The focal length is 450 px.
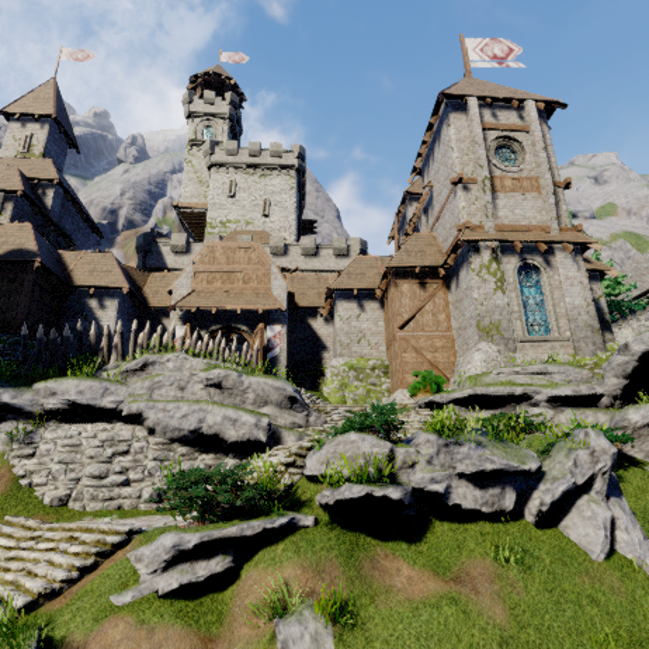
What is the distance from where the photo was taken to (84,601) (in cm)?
859

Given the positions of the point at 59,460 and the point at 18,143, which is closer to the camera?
the point at 59,460

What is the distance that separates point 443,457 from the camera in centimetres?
1041

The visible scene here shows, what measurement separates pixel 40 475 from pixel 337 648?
37.4 feet

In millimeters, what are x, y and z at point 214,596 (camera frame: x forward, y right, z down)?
(8650, -1998, 5029)

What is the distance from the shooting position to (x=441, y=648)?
762 cm

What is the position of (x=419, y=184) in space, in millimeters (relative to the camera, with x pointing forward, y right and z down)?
(33505, 7334, -10688)

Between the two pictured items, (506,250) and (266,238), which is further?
(266,238)

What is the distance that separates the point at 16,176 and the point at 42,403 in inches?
785

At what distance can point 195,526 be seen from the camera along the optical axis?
32.3ft

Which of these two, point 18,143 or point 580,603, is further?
point 18,143

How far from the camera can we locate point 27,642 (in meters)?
7.59

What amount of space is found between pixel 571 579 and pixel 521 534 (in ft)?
4.31

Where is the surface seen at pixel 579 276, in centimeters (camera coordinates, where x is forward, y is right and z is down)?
(2080, 1243, -238)

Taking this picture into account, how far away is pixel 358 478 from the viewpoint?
9411 mm

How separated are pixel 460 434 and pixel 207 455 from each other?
8.96 meters

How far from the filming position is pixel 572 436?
34.1 feet

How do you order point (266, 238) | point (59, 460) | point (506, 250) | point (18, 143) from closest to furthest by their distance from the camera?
point (59, 460) < point (506, 250) < point (18, 143) < point (266, 238)

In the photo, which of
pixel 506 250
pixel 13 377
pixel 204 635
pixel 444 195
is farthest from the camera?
pixel 444 195

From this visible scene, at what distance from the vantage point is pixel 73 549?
34.1 feet

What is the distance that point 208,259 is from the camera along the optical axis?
27097 millimetres

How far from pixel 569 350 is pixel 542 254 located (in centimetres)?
491

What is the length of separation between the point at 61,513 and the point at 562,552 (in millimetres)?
13715
